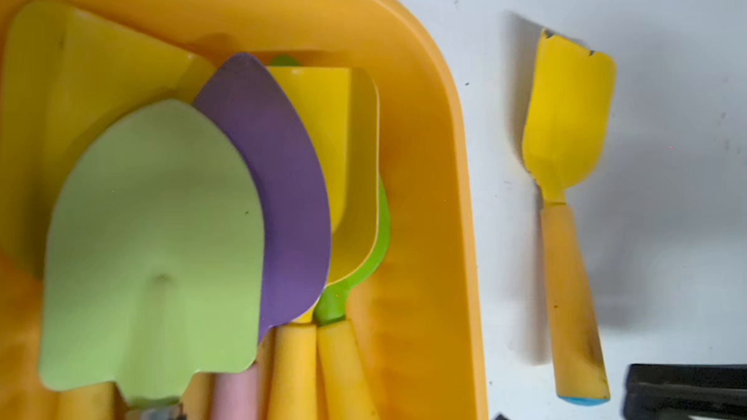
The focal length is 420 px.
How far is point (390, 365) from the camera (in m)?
0.195
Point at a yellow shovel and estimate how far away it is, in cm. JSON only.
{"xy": [574, 72], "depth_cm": 25.9}
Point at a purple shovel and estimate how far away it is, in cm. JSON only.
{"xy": [242, 101], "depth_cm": 15.9}
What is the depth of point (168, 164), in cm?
15.3
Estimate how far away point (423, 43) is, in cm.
15.8
